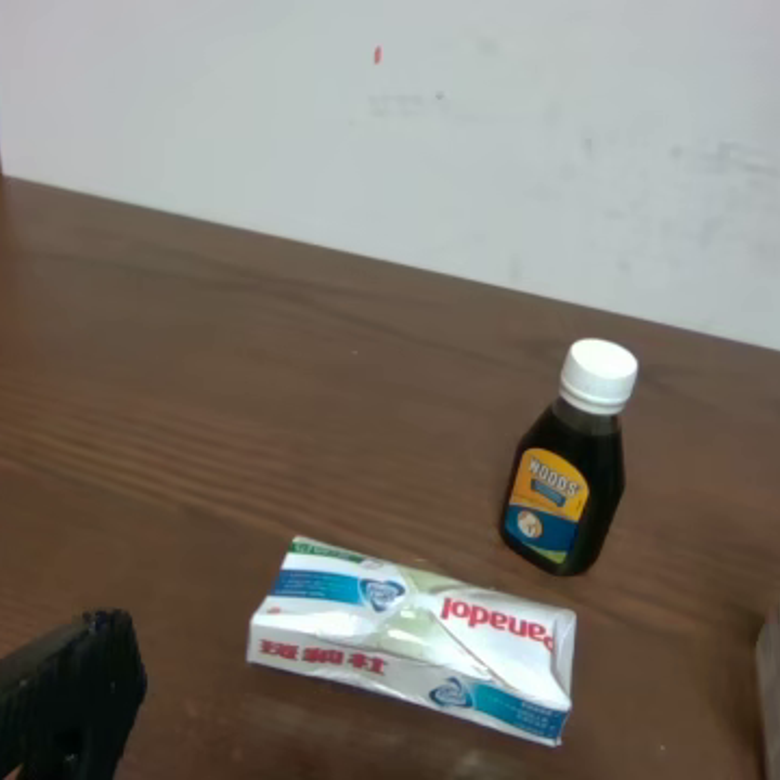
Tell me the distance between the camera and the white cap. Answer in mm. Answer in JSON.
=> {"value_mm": 290}
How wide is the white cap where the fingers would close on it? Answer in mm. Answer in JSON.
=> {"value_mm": 29}
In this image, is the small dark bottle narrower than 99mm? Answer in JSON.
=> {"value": true}
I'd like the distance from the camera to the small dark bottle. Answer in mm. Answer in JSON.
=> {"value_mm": 315}
